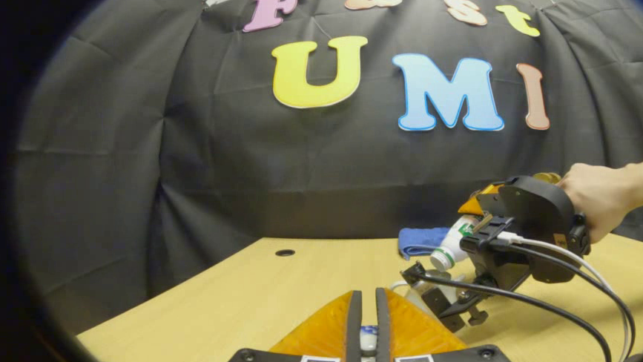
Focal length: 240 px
The scene depth at the spot at [174, 168] is 83.8 cm.
Of the spot at [188, 286] and the spot at [454, 44], the one farther from the camera is the spot at [454, 44].
Measured in 3D, the distance from the spot at [188, 286] to the spot at [417, 41] is 111.4 cm.
The spot at [417, 41] is at a depth of 69.5 cm.
